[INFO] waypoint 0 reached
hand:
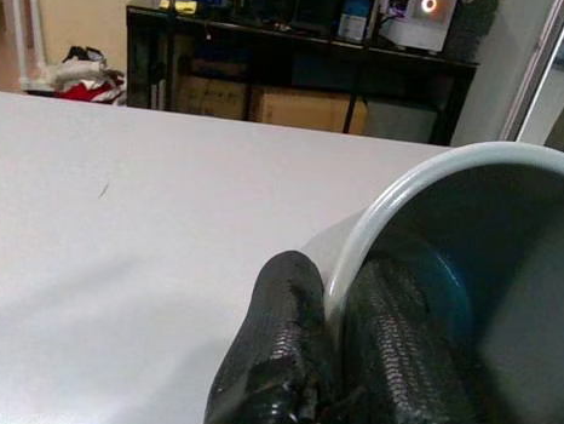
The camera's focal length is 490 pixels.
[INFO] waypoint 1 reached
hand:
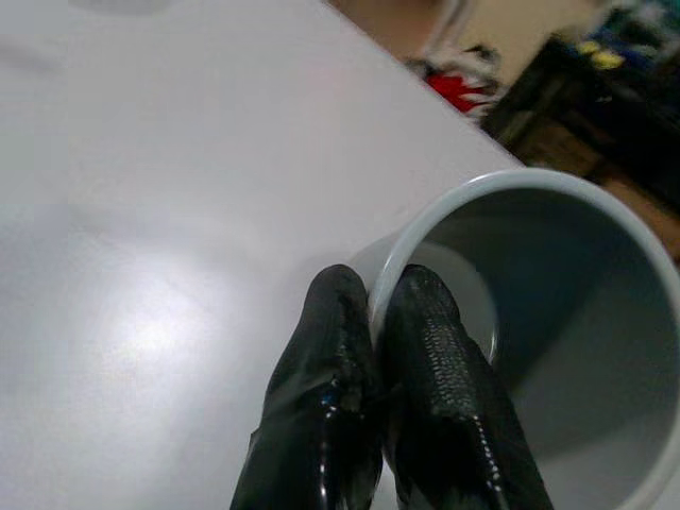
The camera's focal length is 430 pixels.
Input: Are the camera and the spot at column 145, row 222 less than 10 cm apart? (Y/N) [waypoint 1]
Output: N
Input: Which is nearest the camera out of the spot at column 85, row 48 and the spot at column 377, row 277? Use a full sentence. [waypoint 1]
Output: Weighing the spot at column 85, row 48 against the spot at column 377, row 277 for camera distance, the nearer is the spot at column 377, row 277.
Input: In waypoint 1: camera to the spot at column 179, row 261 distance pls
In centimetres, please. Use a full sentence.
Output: The spot at column 179, row 261 lies at roughly 23.2 cm from the camera.
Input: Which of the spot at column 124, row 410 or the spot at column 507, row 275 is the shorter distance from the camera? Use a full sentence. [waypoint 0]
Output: Comparing how far the spot at column 124, row 410 and the spot at column 507, row 275 are from the camera, the nearer is the spot at column 507, row 275.
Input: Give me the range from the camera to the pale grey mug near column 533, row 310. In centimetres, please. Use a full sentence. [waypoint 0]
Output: The camera is separated from the pale grey mug near column 533, row 310 by 12.4 cm.
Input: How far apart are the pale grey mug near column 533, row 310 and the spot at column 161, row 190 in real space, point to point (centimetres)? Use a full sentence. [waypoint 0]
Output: The Euclidean distance from the pale grey mug near column 533, row 310 to the spot at column 161, row 190 measures 38.4 cm.
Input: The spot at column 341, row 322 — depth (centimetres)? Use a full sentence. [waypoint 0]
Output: The camera's distance to the spot at column 341, row 322 comes out to 7.9 cm.
